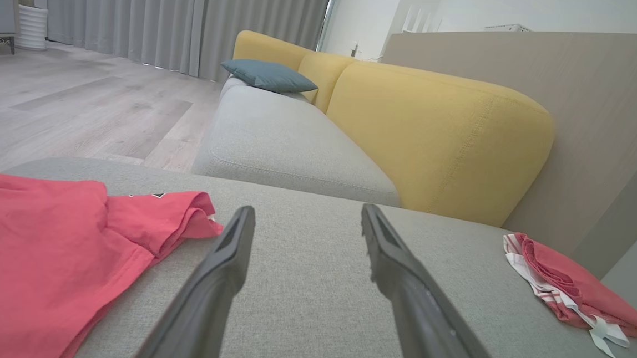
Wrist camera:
<question>In this image, is pixel <176, 233> over 13 inches away from the camera?</question>
<answer>No.</answer>
<question>What's the range from the camera to pixel <276, 316>?</question>
<answer>Around 9.3 inches.</answer>
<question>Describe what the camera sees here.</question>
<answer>The view looks across a grey couch with a yellow backrest, with two dark gripper fingers in the foreground. Red fabric lies on the left, a folded red and white cloth lies on the right, and a cushion rests further back. Behind the couch there are a pale wood-look floor and grey curtains.</answer>
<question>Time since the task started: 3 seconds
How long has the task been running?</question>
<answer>3 seconds</answer>
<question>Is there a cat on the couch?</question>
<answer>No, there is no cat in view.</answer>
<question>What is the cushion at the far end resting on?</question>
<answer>It is resting on the couch seat, next to the backrest.</answer>
<question>Depth check: is the blue pillow near <267, 75> in front of pixel <103, 14> from the camera's point of view?</question>
<answer>Yes.</answer>
